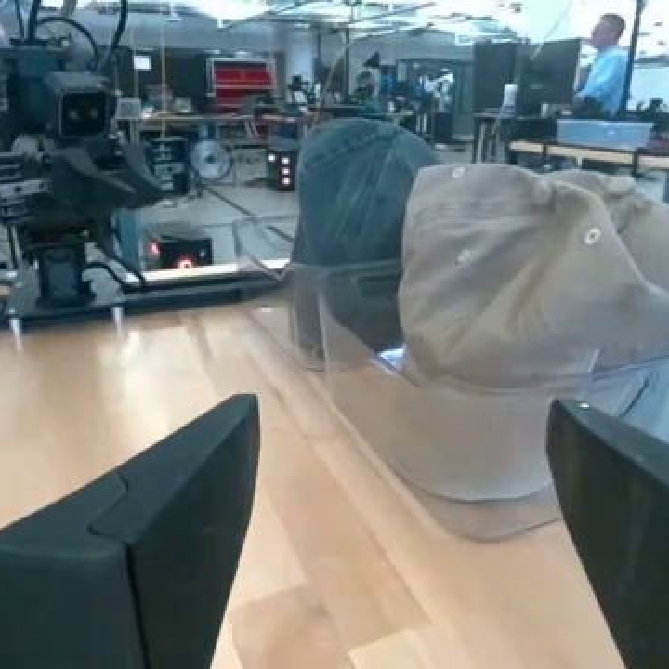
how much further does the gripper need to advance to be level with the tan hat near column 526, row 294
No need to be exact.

That'd be 21 cm.

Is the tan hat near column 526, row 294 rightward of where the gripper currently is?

yes

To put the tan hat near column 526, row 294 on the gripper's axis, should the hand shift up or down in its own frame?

You'd move down.

